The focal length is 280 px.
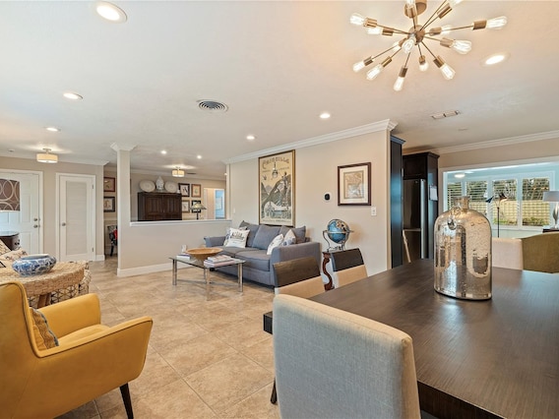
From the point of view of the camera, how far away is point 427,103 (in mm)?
3021

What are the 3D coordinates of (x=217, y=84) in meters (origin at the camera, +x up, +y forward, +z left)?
(1.16, 2.56, 0.56)

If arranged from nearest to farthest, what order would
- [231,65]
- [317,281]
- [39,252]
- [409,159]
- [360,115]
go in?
[317,281]
[231,65]
[360,115]
[409,159]
[39,252]

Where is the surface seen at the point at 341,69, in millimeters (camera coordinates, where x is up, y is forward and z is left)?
(1157, 2271, -510)

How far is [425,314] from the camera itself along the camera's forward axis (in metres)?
1.20

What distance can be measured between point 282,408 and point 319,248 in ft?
12.4

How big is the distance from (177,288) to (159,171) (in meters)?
5.51

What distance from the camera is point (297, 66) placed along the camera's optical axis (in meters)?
2.22

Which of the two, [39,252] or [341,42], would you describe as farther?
[39,252]

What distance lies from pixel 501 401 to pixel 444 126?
3.99 meters

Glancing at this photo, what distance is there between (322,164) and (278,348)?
4001 mm

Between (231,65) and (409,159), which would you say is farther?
(409,159)

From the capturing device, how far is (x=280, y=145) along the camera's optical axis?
5097 millimetres

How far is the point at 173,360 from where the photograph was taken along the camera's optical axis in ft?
7.31

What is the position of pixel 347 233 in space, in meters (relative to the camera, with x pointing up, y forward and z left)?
(-0.35, 3.96, -0.99)

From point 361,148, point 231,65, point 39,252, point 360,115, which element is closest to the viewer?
point 231,65

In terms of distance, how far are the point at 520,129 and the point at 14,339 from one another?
562cm

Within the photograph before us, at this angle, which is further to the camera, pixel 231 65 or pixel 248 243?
pixel 248 243

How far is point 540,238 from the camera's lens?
3.38 meters

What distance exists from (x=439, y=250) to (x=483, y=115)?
2.87 metres

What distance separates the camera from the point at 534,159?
168 inches

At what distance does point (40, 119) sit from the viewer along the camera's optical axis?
141 inches

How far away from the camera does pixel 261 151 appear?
5.63 metres
